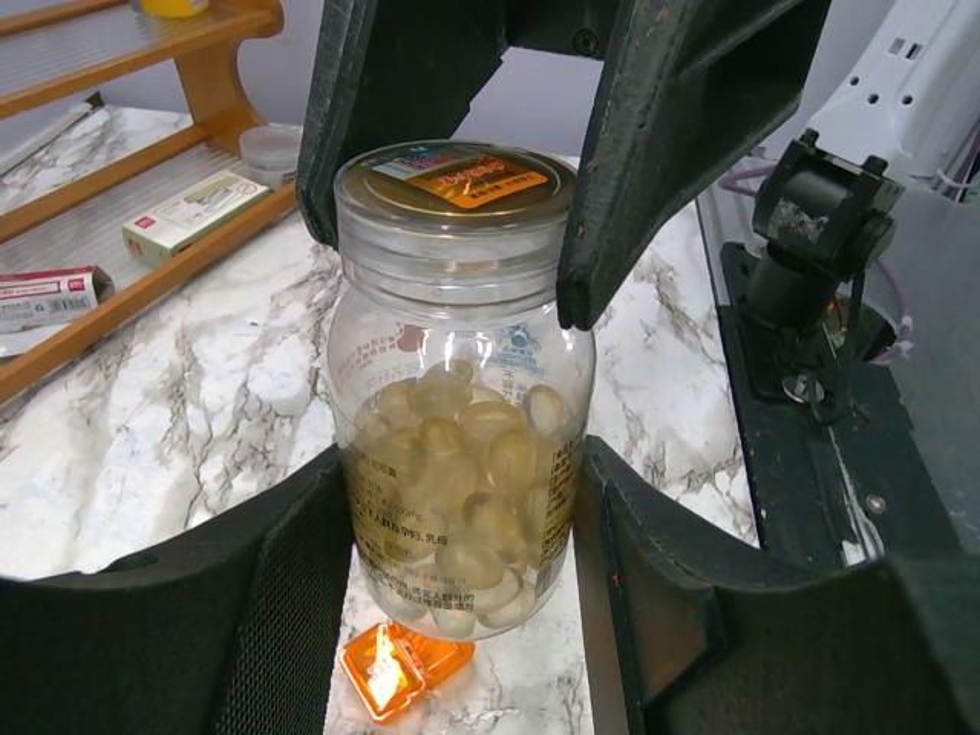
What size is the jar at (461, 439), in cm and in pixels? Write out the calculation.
True size ≈ 9.6 cm
Edges: (461, 143), (461, 639)
Apparent size = 639 - 143 = 496 px
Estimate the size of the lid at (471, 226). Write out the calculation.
True size ≈ 3.2 cm
Edges: (339, 226), (562, 226)
Apparent size = 562 - 339 = 223 px
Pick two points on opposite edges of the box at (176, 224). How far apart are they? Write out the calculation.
True size ≈ 11.9 cm
Edges: (130, 250), (253, 182)
Apparent size = √((253 - 130)² + (250 - 182)²) = 141 px
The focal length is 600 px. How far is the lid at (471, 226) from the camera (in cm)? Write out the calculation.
Distance from the camera = focal length × true size / apparent size = 600 × 3.2 / 223 = 8.6 cm
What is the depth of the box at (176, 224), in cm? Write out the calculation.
Distance from the camera = focal length × true size / apparent size = 600 × 11.9 / 141 = 50.6 cm
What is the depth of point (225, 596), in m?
0.07
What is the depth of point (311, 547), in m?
0.10
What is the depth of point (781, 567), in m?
0.07
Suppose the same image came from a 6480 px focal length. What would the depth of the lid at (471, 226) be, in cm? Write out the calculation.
Distance from the camera = focal length × true size / apparent size = 6480 × 3.2 / 223 = 93.0 cm
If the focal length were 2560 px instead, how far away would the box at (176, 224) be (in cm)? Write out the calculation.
Distance from the camera = focal length × true size / apparent size = 2560 × 11.9 / 141 = 216.1 cm
